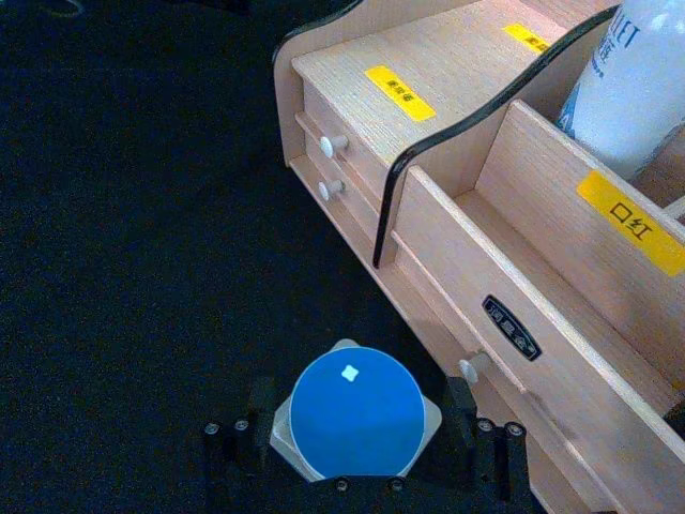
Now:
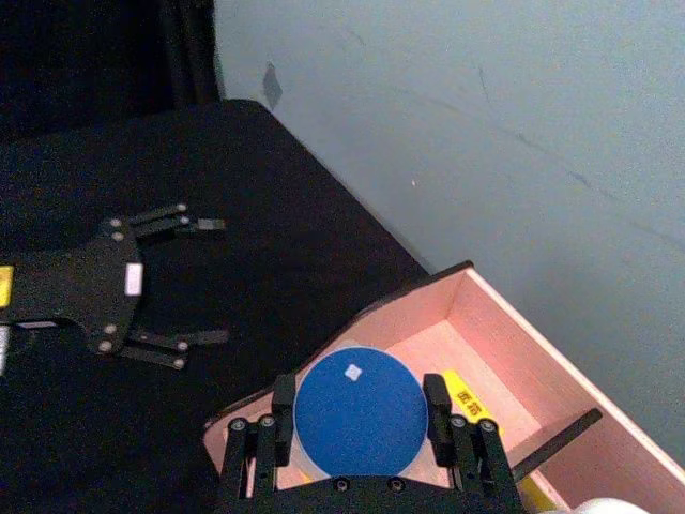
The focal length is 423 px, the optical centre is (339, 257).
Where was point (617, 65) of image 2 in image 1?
out of view
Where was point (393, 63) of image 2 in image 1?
out of view
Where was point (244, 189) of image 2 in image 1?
out of view
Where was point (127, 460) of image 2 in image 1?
[188, 152]
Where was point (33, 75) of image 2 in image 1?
out of view
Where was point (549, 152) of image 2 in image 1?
out of view
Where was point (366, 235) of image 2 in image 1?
out of view
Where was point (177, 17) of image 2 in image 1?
out of view
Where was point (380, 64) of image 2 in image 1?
out of view
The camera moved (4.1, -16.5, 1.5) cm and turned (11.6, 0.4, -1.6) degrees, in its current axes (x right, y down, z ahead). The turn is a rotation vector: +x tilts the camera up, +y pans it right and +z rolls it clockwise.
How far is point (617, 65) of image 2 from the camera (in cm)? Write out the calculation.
In image 1: out of view, so can't triangulate
Estimated depth ≈ 23.7 cm
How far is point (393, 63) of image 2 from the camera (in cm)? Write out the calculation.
In image 1: out of view, so can't triangulate
Estimated depth ≈ 39.9 cm
